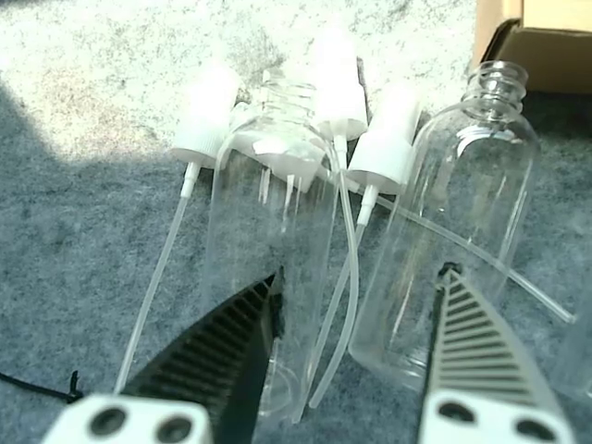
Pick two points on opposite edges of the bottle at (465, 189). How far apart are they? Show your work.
Physical size ≈ 12.4 cm
Opposite edges: (403, 384), (507, 62)
Size in the image = √((507 - 403)² + (384 - 62)²) = 338 px
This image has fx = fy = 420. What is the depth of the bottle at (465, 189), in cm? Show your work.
Distance from the camera = focal length × physical size / size in the image = 420 × 12.4 / 338 = 15.4 cm
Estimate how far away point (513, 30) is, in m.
0.13
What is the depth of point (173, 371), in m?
0.09
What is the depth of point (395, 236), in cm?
16.9
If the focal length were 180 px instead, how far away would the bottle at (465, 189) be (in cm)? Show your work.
Distance from the camera = focal length × physical size / size in the image = 180 × 12.4 / 338 = 6.6 cm
